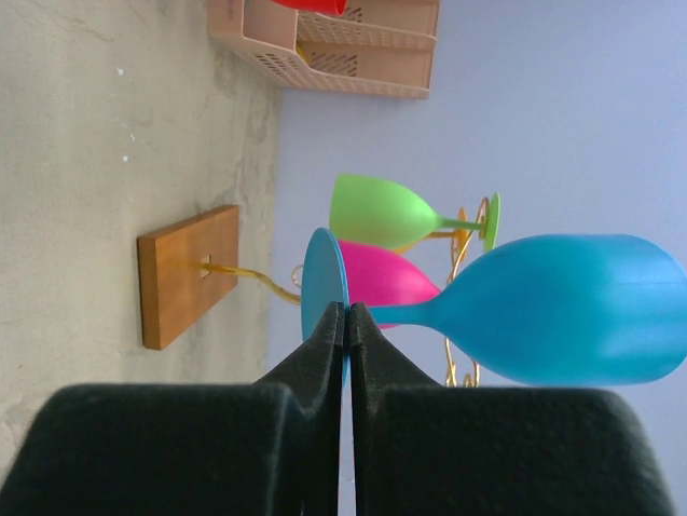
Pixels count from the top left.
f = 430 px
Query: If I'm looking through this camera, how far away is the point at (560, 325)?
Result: 17.7 cm
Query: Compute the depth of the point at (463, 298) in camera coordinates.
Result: 19.0 cm
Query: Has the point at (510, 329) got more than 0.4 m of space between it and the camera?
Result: no
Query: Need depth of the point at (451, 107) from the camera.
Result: 77.8 cm
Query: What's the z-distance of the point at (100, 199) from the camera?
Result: 35.3 cm
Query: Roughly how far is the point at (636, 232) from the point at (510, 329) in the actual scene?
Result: 76.1 cm
